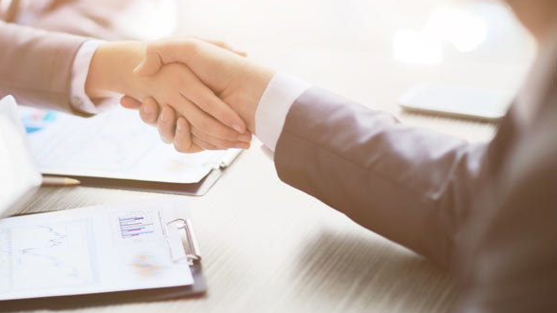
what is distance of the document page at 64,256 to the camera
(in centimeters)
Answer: 91.5 centimeters.
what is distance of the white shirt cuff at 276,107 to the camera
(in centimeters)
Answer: 99.7 centimeters.
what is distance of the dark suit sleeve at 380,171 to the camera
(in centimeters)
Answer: 90.6 centimeters.
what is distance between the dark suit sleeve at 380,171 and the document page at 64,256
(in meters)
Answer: 0.294 meters.
